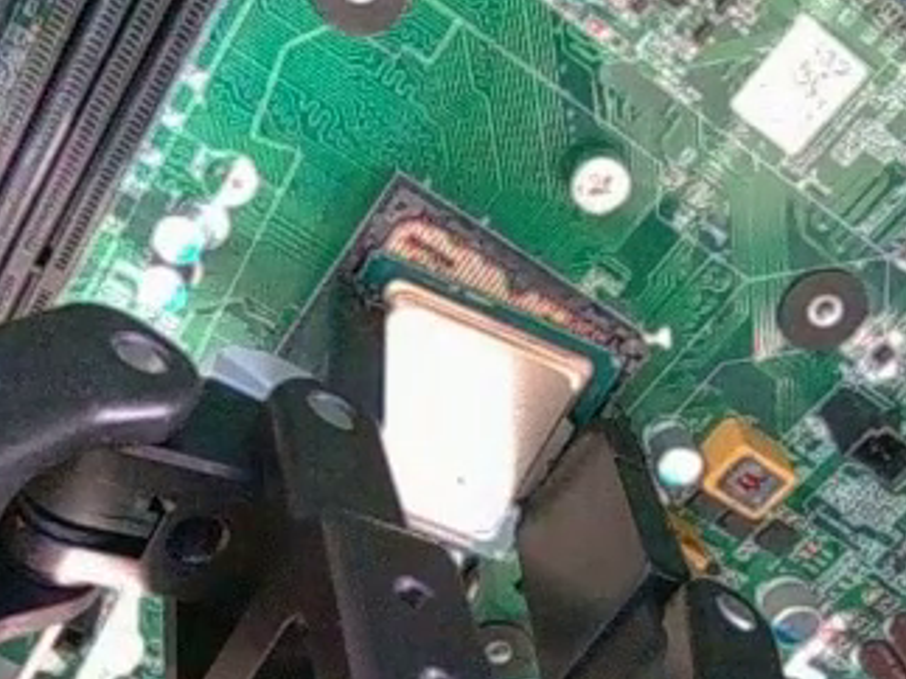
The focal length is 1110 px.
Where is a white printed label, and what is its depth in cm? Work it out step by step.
Position in the image: (812, 77)
Edge pixels: (767, 60), (835, 114)
Apparent span = √((835 − 767)² + (114 − 60)²) = 87 px
Actual span ≈ 1.1 cm
Depth = focal length × actual span ÷ apparent span = 1110 × 1.1 ÷ 87 = 14.0 cm
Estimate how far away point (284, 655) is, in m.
0.091
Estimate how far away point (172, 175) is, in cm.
14.3
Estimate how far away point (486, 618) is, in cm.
18.3
